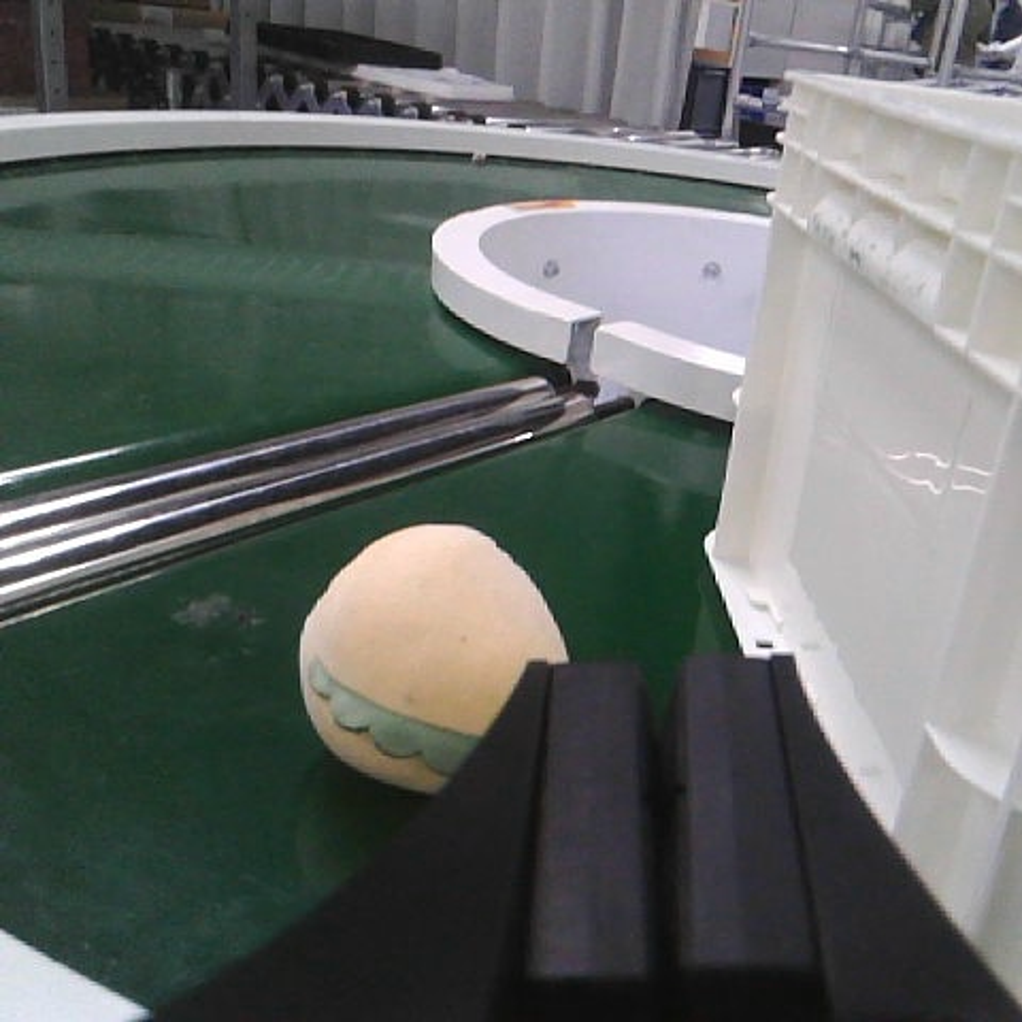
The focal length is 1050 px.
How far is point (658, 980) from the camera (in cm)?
7.3
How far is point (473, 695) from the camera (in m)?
0.292
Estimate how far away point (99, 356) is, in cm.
65.7
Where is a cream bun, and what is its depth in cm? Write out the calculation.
Pixel: (426, 652)
Edges: (327, 743), (510, 557)
Apparent size = sqrt((510 - 327)^2 + (743 - 557)^2) = 261 px
True size: about 7.6 cm
Depth = focal length * true size / apparent size = 1050 * 7.6 / 261 = 30.6 cm
